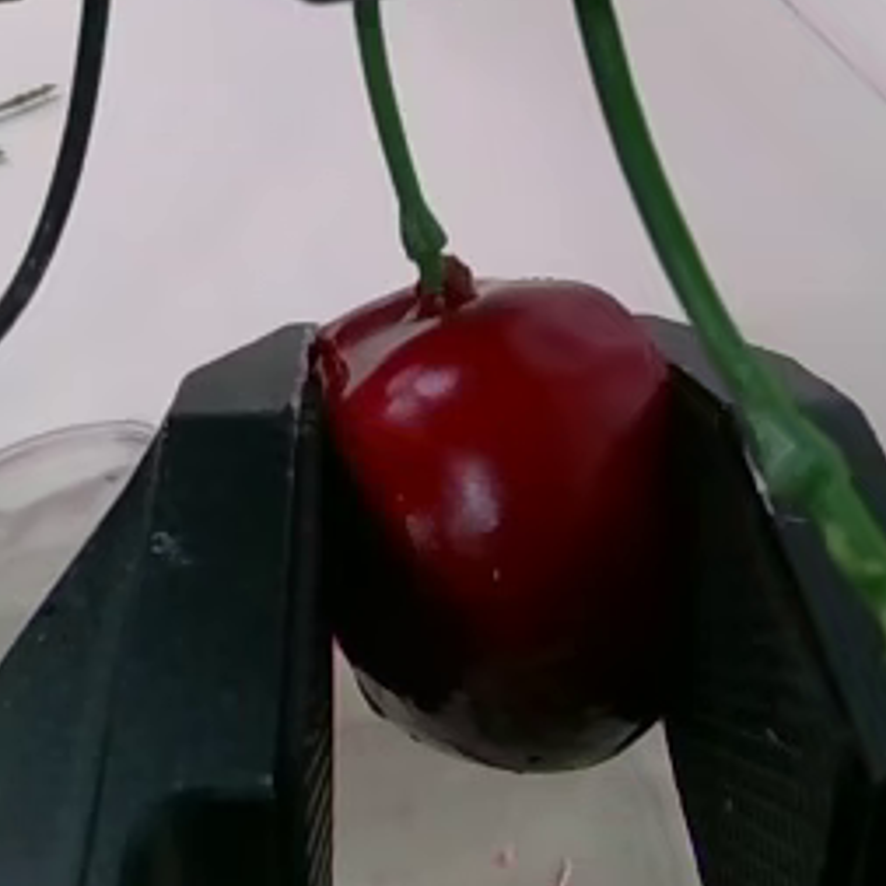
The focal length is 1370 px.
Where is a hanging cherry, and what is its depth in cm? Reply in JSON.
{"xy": [495, 527], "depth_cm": 7.4}
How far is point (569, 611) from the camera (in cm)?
7.5
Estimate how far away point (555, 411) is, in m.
0.08
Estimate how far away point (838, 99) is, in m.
0.38
